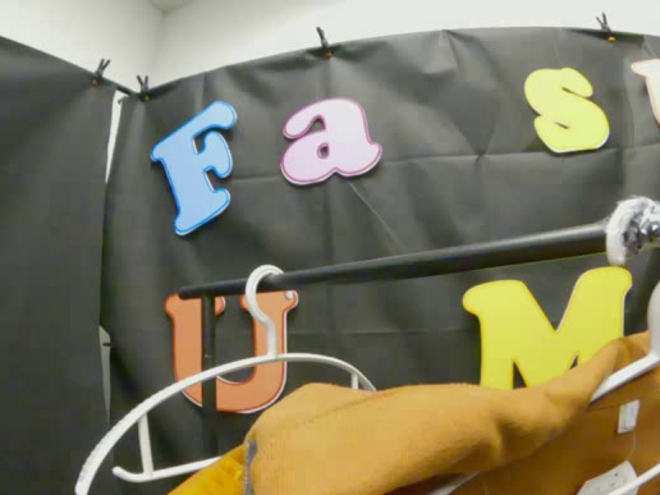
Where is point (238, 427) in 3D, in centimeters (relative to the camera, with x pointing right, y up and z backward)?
(-17.4, -41.0, -72.9)

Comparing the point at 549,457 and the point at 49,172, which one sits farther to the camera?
the point at 49,172

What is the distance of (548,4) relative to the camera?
1156 millimetres

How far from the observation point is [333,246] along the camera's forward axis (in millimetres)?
795

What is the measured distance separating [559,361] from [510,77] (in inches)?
26.37

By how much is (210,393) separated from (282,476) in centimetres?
33.0

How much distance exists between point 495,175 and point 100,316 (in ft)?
3.040

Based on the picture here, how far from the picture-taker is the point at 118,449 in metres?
0.742

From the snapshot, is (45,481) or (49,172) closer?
(45,481)

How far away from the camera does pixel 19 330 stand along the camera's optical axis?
2.099ft

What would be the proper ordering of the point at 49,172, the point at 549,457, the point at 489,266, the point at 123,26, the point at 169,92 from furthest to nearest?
the point at 123,26, the point at 169,92, the point at 49,172, the point at 489,266, the point at 549,457

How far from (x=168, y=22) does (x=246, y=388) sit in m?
1.943

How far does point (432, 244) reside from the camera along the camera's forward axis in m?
0.752

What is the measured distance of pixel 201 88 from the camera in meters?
0.945

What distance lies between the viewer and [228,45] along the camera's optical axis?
145.9 cm

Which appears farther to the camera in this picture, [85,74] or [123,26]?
[123,26]

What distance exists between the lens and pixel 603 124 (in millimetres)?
697

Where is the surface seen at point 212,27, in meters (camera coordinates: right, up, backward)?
(-0.482, 1.126, -1.528)

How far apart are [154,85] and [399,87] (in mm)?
692

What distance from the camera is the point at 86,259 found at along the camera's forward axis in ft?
2.659

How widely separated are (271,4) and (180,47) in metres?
0.463

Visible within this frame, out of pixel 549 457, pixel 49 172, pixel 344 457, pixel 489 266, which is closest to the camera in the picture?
pixel 344 457

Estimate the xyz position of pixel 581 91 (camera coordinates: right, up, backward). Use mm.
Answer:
(572, 392, -724)
